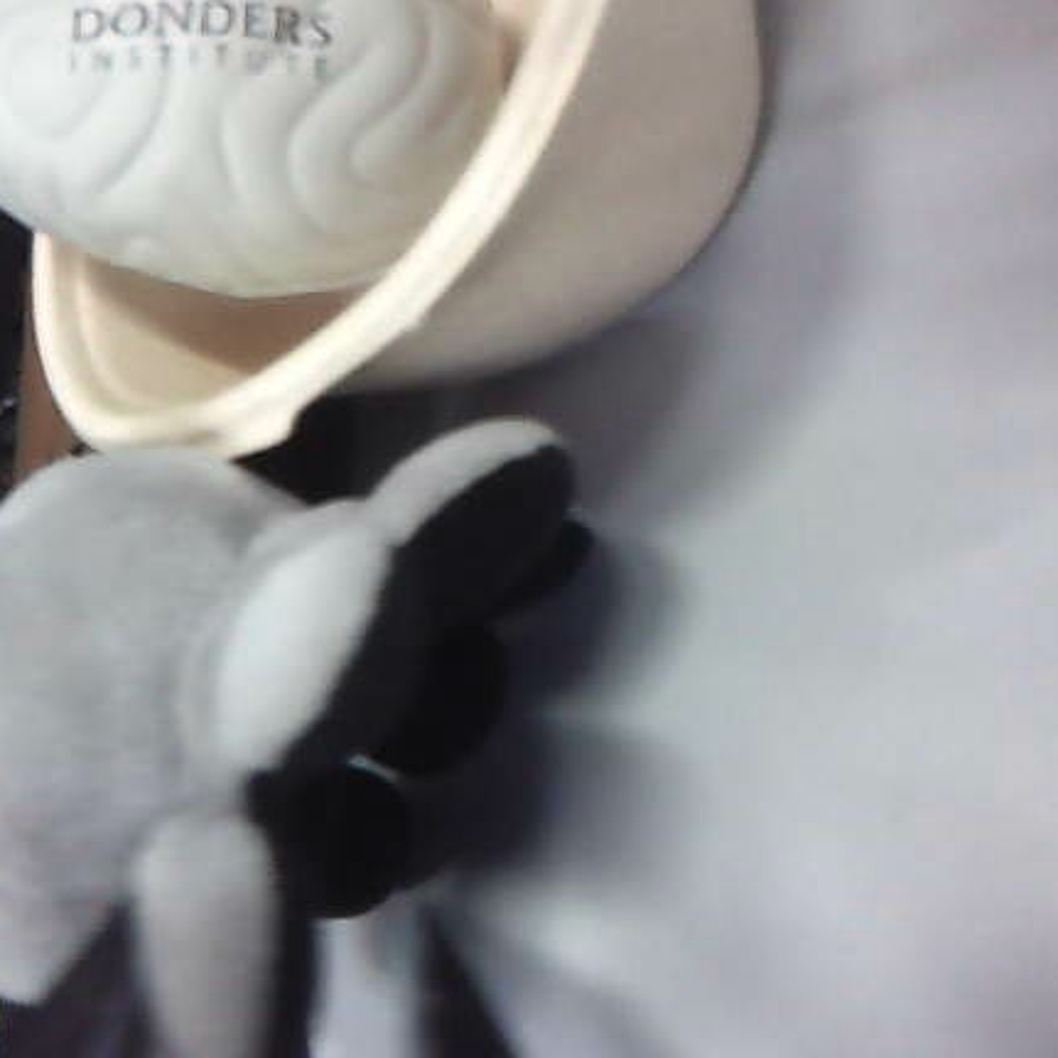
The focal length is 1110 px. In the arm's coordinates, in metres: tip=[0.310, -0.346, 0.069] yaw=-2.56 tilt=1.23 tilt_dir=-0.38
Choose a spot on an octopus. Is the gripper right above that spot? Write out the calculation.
Octopus: at (74, 718)
Spot straight below the gripper: (277, 918)
Gap right in the image ≈ -0.011 m
Gap up in the image ≈ 0.017 m
Image right, in the arm's axes = (cos(yaw), sin(yaw)) = (cos(-2.56), sin(-2.56)) = (-0.836, -0.549)
Image up, in the arm's axes = (-sin(yaw), cos(yaw)) = (0.549, -0.836)
Move = gap right × image right + gap up × image up = -0.011 × (-0.836, -0.549) + 0.017 × (0.549, -0.836) = (0.019, -0.008) m
New position = tip + move = (0.310, -0.346) + (0.019, -0.008) = (0.329, -0.354) m
Distance to move = √(0.019² + (-0.008)²) = 0.021 m
Lined up (within 0.02 m)? 0.021 ≥ 0.02, so no
